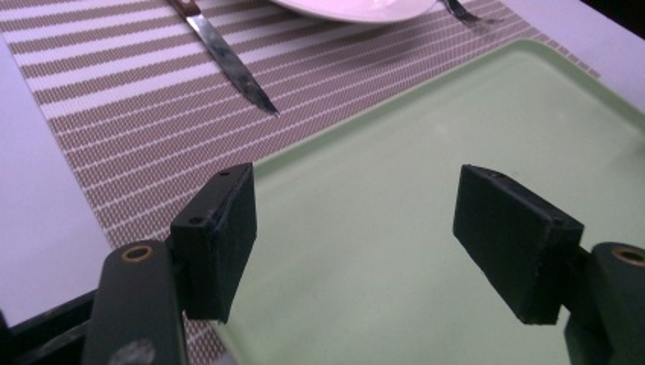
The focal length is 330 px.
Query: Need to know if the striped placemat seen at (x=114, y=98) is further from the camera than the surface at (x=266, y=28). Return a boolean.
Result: false
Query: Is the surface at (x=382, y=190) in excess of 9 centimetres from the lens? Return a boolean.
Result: true
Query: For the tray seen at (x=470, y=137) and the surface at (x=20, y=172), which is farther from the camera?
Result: the tray seen at (x=470, y=137)
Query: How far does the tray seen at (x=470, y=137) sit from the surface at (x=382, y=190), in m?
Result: 0.093 metres
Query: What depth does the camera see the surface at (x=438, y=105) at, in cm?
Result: 25.0 centimetres
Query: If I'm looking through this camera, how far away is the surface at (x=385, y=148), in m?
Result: 0.214 metres
